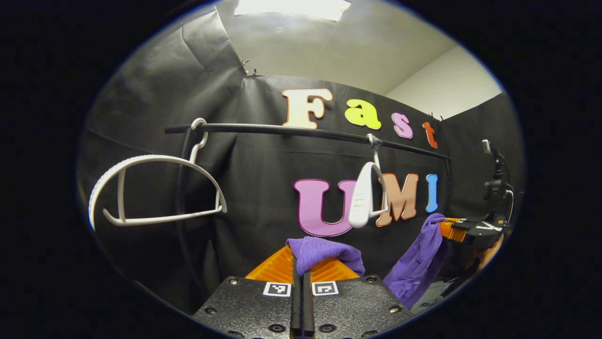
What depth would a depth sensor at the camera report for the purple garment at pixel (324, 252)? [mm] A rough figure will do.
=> Measured from the camera, the purple garment at pixel (324, 252) is 104 millimetres away.
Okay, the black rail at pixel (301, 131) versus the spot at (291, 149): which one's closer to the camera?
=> In this photo, of the black rail at pixel (301, 131) and the spot at (291, 149), the one closer to the camera is the black rail at pixel (301, 131).
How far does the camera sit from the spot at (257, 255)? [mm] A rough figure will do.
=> The range from the camera to the spot at (257, 255) is 505 millimetres.
